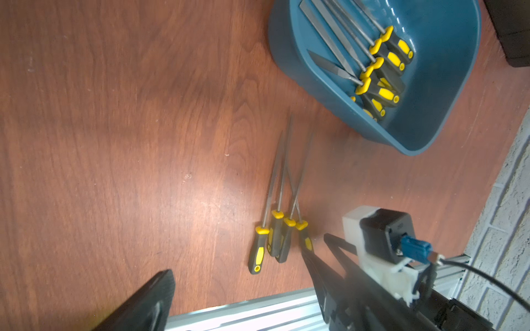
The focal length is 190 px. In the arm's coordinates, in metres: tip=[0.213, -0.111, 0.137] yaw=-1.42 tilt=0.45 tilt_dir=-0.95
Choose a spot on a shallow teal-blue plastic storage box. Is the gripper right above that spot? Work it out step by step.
Shallow teal-blue plastic storage box: at (439, 26)
Where the gripper would land: (215, 186)
Gap right in the picture ≈ 0.274 m
Gap up in the picture ≈ 0.170 m
Picture right, in the arm's axes = (cos(yaw), sin(yaw)) = (cos(-1.42), sin(-1.42)) = (0.150, -0.989)
Picture up, in the arm's axes = (-sin(yaw), cos(yaw)) = (0.989, 0.150)
Move = gap right * picture right + gap up * picture up = 0.274 * (0.150, -0.989) + 0.170 * (0.989, 0.150) = (0.209, -0.245) m
New position = tip + move = (0.213, -0.111) + (0.209, -0.245) = (0.422, -0.356) m
Distance to move = sqrt(0.209^2 + (-0.245)^2) = 0.322 m
Lined up (within 0.02 m)? 0.322 >= 0.02, so no
